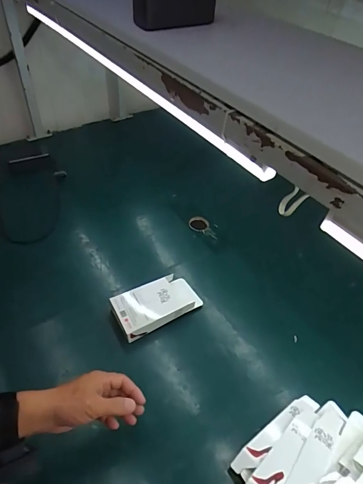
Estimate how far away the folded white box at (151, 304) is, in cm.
75.8
